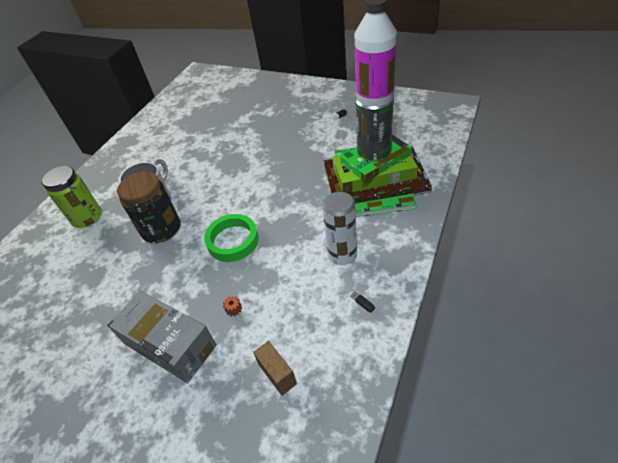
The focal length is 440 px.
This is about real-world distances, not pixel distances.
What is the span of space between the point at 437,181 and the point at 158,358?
2.002ft

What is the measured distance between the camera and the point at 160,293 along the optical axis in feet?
2.557

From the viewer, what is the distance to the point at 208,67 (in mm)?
1308

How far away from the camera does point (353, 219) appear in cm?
70.4

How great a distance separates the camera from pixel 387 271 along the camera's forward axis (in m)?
0.759

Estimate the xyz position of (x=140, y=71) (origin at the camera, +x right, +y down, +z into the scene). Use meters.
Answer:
(-0.787, -0.746, 2.057)

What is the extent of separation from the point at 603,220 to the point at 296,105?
4.769 feet

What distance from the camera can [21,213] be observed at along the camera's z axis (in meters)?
2.234

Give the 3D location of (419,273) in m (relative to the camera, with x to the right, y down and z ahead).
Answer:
(0.188, 0.071, 0.749)

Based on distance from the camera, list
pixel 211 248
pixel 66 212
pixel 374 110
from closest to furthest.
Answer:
pixel 374 110 → pixel 211 248 → pixel 66 212

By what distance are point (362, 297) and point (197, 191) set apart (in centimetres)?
44.4

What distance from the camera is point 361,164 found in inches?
32.82

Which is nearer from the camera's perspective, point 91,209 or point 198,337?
point 198,337

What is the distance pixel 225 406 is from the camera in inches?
25.00

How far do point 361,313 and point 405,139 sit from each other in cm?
45.7

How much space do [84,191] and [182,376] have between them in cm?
45.0

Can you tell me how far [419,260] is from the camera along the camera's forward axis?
767 mm

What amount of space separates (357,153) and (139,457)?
2.028 ft

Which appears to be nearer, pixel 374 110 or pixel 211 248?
pixel 374 110

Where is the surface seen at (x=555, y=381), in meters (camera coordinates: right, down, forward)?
(0.793, 0.482, 1.416)

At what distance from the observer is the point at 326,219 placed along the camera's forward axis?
2.294 ft

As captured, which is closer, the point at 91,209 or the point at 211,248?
the point at 211,248

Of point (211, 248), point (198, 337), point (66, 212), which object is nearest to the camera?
point (198, 337)
